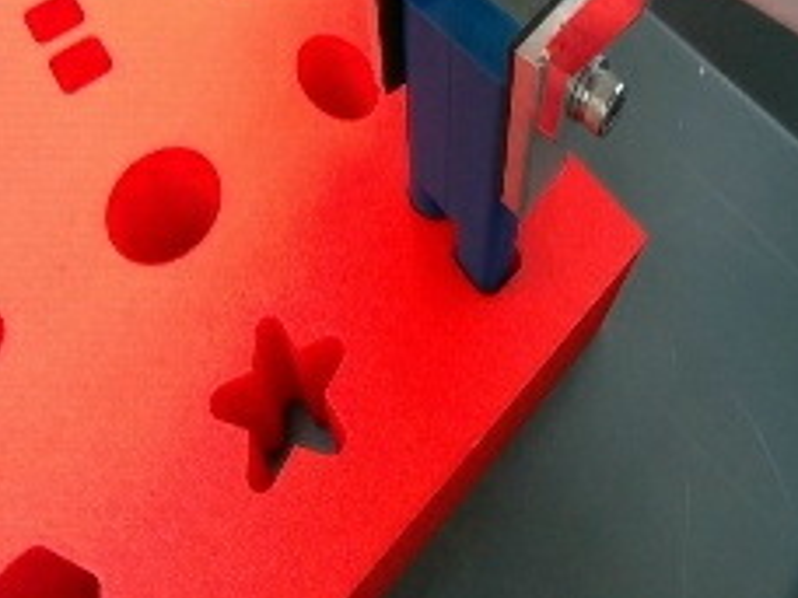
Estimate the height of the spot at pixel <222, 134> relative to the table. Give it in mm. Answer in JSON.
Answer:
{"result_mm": 50}
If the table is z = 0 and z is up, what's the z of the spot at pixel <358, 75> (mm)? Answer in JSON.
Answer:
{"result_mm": 42}
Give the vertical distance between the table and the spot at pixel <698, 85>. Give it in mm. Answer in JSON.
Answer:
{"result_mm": 0}
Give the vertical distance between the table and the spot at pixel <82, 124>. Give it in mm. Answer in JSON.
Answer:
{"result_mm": 49}
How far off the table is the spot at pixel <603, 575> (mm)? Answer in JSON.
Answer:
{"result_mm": 0}
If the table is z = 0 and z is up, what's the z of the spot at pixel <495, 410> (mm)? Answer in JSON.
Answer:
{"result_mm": 48}
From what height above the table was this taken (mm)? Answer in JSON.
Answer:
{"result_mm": 195}
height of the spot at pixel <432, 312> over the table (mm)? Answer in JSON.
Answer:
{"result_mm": 49}
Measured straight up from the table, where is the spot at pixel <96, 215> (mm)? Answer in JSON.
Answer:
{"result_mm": 49}
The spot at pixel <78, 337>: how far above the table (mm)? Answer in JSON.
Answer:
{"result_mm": 49}
